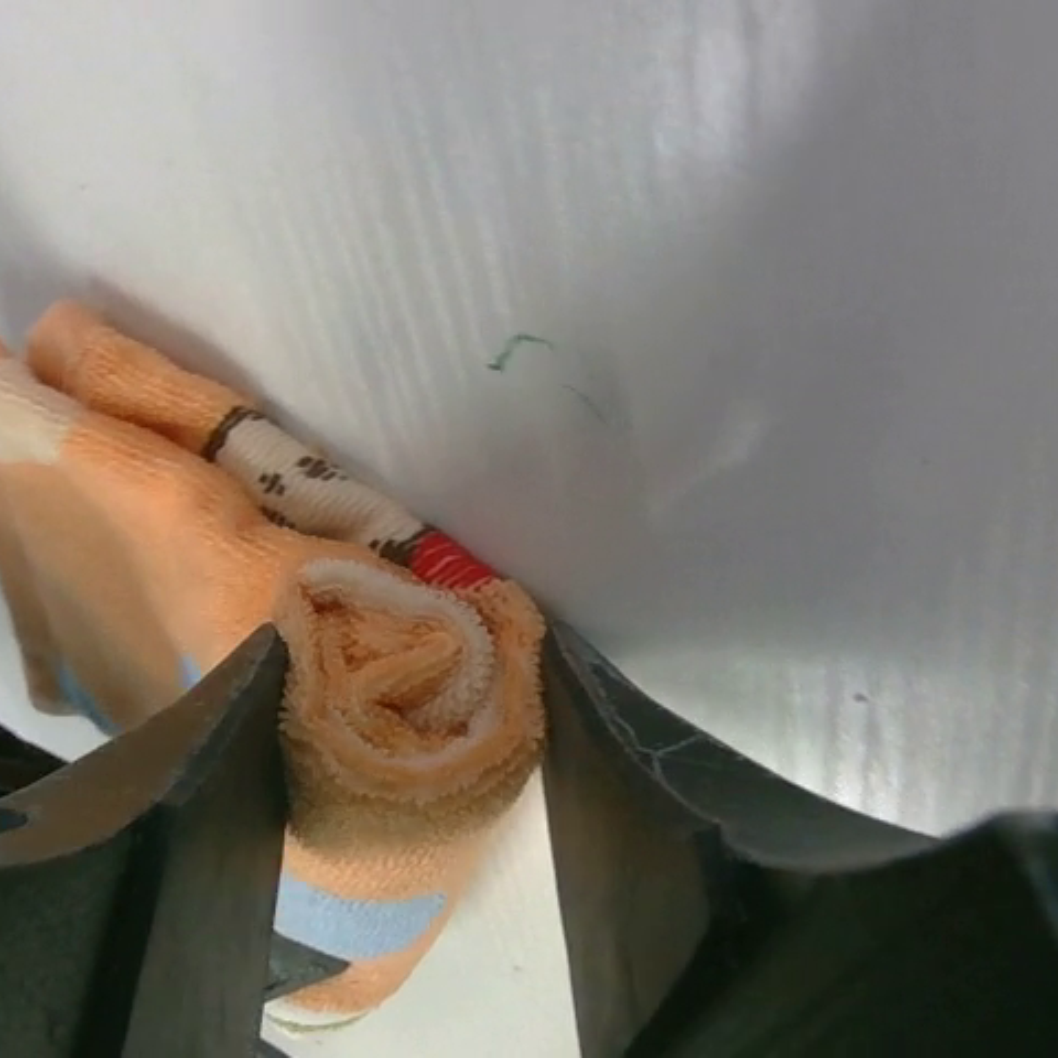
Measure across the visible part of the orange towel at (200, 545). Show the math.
Real size: about 11.9 cm
Edge pixels: (35, 331), (464, 885)
Size in pixels = sqrt((464 - 35)^2 + (885 - 331)^2) = 701 px
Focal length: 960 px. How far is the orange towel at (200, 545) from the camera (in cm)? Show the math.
Depth = focal length * real size / size in pixels = 960 * 11.9 / 701 = 16.3 cm
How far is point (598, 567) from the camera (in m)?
0.137
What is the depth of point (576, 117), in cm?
10.3
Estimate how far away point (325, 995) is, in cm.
18.1
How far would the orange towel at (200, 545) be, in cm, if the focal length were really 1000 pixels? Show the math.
Depth = focal length * real size / size in pixels = 1000 * 11.9 / 701 = 17.0 cm
